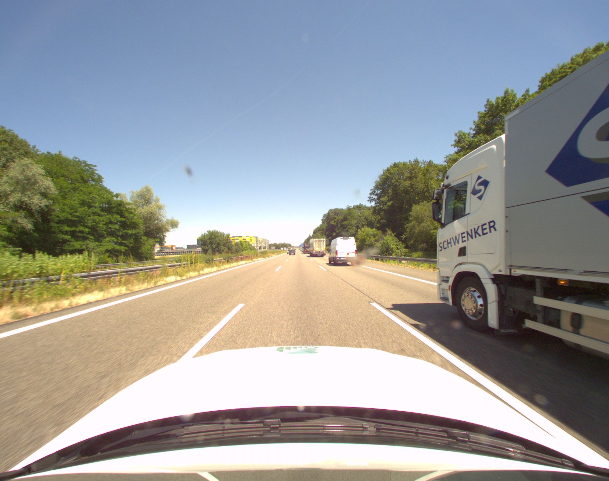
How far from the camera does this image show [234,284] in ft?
38.5

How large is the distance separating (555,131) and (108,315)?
8.97m

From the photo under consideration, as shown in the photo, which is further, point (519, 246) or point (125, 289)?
point (125, 289)

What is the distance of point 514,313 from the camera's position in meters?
3.88

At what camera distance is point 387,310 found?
21.5ft

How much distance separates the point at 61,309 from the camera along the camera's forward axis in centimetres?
692

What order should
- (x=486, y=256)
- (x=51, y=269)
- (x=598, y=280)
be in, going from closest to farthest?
(x=598, y=280) < (x=486, y=256) < (x=51, y=269)

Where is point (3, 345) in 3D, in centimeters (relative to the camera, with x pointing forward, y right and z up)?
(416, -514, -176)

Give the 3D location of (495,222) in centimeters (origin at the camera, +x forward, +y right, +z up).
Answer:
(437, 308, 28)

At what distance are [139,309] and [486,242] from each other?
811cm

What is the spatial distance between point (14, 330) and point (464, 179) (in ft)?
30.2

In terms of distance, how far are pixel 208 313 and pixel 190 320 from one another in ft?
2.44

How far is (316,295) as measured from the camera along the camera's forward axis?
8.80m

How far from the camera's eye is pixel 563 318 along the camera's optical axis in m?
3.32

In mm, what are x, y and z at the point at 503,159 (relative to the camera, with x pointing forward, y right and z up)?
(4411, 3201, 1281)

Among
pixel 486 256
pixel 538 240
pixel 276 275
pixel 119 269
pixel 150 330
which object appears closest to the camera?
pixel 538 240

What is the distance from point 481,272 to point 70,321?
339 inches

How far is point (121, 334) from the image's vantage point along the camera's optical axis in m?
4.74

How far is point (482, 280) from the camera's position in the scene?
15.3 feet

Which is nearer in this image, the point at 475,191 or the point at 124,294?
the point at 475,191

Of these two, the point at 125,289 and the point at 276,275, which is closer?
the point at 125,289

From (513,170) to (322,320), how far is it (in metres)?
4.17

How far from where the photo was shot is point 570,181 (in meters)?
3.20
